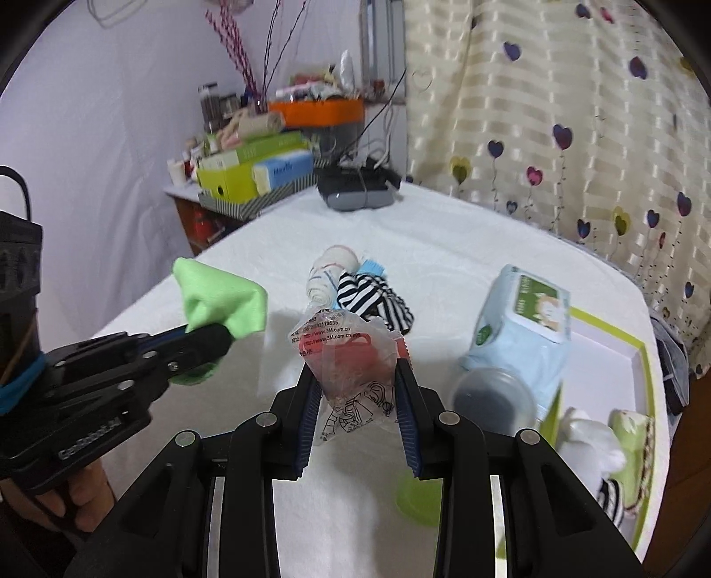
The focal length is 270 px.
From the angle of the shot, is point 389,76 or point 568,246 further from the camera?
point 389,76

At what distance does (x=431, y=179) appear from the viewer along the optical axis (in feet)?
2.08

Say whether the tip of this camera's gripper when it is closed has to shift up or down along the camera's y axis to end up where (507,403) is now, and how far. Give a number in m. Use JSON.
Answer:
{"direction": "down", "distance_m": 0.038}

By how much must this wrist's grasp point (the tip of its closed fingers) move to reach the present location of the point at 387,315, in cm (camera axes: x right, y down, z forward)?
(3.1, -2.0, 12.9)

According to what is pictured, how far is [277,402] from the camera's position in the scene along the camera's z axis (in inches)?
3.45

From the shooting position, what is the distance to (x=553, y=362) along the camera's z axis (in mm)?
178

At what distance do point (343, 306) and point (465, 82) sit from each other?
2.027ft

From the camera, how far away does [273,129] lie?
0.60 metres

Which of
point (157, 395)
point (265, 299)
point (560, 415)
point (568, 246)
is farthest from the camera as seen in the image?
point (568, 246)

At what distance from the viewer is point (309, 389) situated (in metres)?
0.10

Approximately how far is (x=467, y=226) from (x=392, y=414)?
426 mm

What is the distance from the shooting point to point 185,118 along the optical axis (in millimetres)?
759

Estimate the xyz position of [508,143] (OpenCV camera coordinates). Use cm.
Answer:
(37.0, -36.9, 50.0)

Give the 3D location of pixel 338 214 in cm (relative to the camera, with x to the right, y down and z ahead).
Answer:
(-2.7, -15.5, 48.9)

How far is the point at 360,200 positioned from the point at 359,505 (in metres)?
0.46

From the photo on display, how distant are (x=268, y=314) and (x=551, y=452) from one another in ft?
0.99

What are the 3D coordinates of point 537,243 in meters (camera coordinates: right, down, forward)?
(0.334, -0.098, 0.408)

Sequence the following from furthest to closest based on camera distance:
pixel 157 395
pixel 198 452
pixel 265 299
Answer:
1. pixel 265 299
2. pixel 157 395
3. pixel 198 452

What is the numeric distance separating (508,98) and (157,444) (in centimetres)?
84.7

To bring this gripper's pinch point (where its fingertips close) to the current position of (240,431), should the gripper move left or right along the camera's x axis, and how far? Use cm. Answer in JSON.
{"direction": "left", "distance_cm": 3.5}

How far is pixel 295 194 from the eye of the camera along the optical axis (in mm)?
585

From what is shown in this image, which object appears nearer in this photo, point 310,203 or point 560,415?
point 560,415

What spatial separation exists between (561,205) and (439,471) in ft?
2.48

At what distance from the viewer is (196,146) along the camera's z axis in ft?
2.58

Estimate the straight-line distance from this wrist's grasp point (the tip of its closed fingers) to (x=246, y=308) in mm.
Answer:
64

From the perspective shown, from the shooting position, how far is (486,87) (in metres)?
0.43

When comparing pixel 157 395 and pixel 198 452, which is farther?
pixel 157 395
